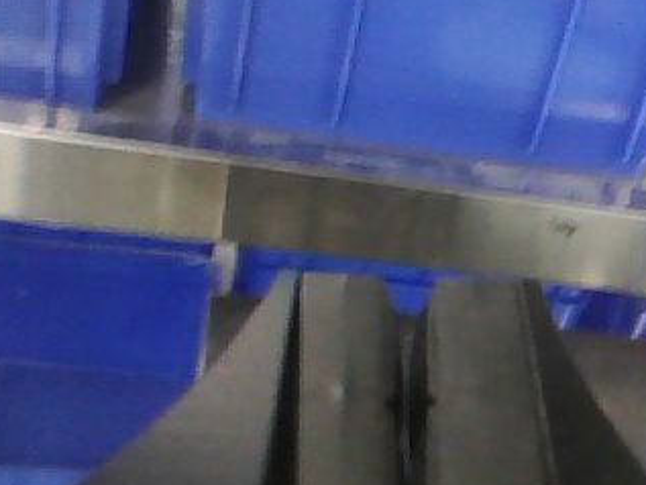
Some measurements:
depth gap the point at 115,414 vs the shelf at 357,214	45.7 cm.
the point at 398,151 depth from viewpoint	61.7 cm.
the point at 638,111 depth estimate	62.8 cm.
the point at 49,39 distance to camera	56.6 cm.
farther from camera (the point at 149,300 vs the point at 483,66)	The point at 149,300.
